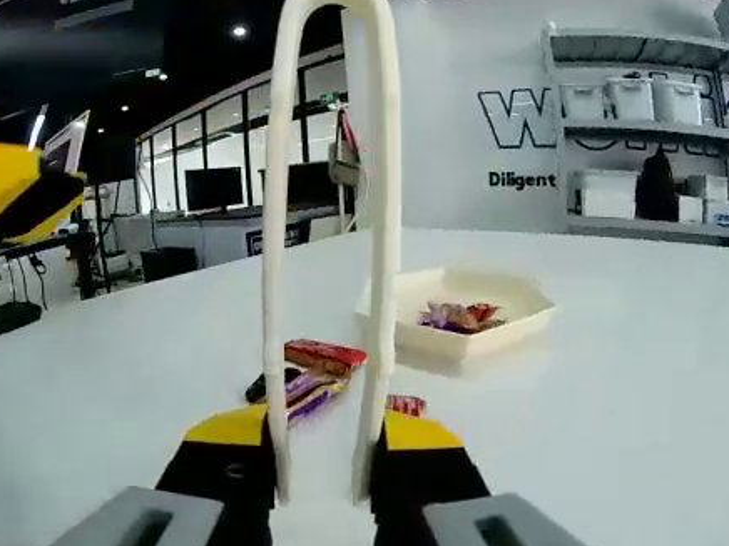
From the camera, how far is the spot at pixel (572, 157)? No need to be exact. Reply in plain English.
The image puts the spot at pixel (572, 157) at a depth of 2.1m.
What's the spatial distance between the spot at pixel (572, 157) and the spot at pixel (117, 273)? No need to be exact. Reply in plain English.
Going straight from the spot at pixel (572, 157) to the spot at pixel (117, 273) covers 4.7m.
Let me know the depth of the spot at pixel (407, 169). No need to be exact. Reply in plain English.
The spot at pixel (407, 169) lies at roughly 2.7m from the camera.
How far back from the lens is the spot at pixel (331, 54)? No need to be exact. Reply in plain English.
The spot at pixel (331, 54) has a depth from the camera of 3.2m.
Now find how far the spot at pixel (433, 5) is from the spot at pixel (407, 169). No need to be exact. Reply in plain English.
Measured point to point, the spot at pixel (407, 169) and the spot at pixel (433, 5) are 1.4m apart.
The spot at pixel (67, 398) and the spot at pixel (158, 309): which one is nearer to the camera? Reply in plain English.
Of the spot at pixel (67, 398) and the spot at pixel (158, 309), the camera is closer to the spot at pixel (67, 398).
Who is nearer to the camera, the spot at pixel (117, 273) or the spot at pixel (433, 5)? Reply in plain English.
Between the spot at pixel (117, 273) and the spot at pixel (433, 5), the one closer to the camera is the spot at pixel (433, 5).
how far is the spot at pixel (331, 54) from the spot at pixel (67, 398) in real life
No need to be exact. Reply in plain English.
From the spot at pixel (67, 398) to the spot at pixel (331, 54) it is 3.8m.
